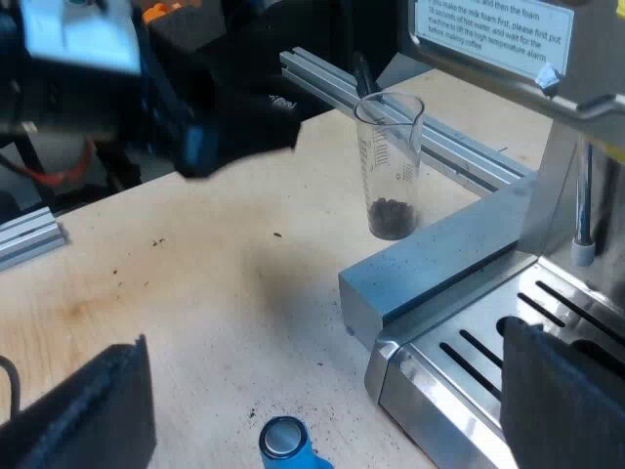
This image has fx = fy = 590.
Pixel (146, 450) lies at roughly 10 centimeters from the camera.
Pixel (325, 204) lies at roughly 55 centimeters from the camera.
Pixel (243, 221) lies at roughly 54 centimeters from the camera.
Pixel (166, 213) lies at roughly 56 centimeters from the camera.
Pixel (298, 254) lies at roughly 50 centimeters from the camera.
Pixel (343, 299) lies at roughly 41 centimeters from the camera.
